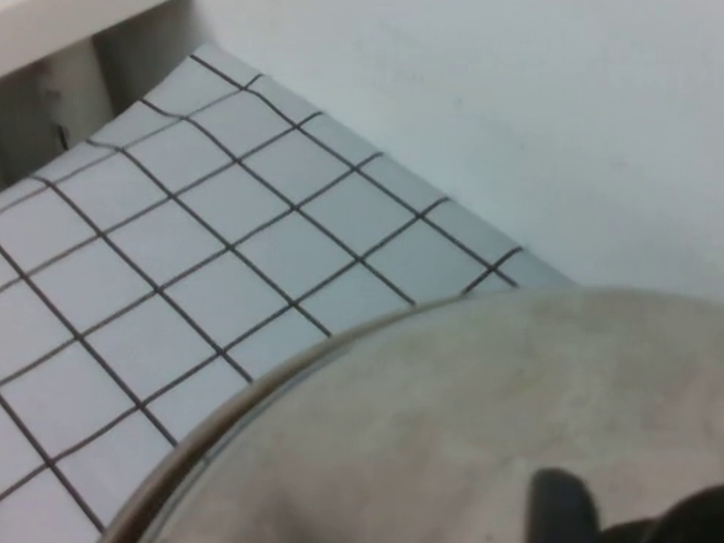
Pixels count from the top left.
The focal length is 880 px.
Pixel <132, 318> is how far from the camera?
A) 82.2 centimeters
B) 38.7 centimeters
B
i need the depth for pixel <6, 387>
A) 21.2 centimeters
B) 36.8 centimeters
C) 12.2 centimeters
B
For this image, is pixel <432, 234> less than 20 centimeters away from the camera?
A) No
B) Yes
A
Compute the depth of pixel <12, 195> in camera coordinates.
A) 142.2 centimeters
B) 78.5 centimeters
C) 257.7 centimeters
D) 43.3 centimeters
D
